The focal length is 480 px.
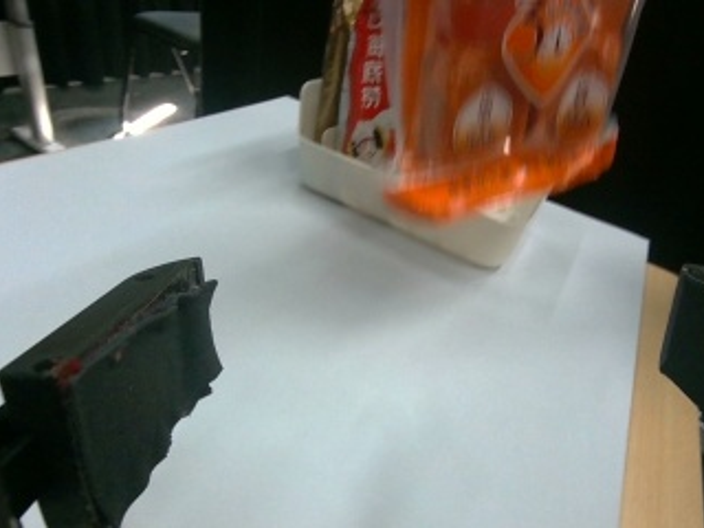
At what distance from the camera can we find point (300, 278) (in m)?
0.350

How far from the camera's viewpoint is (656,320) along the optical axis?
39.6 centimetres

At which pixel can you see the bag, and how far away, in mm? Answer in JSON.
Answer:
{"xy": [509, 100], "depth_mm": 236}

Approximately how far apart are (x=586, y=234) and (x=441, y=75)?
350 millimetres

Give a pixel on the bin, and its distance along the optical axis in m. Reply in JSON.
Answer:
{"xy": [474, 243], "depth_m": 0.389}

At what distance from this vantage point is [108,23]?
7.040 feet

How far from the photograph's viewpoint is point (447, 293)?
36.5 cm

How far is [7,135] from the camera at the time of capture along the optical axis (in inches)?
70.46

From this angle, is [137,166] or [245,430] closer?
[245,430]

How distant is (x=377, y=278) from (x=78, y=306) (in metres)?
0.194

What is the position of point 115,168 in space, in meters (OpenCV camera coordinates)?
(-0.204, -0.083, 0.432)

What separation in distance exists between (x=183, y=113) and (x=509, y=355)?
2.137 m

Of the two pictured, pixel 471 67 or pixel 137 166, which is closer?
pixel 471 67

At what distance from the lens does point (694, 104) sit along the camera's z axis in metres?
0.559

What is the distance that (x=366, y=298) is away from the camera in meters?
0.345

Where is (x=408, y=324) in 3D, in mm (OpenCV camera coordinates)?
(39, 42, 329)

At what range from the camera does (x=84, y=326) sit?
0.066 meters

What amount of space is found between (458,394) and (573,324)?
0.452ft

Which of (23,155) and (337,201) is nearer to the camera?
(337,201)
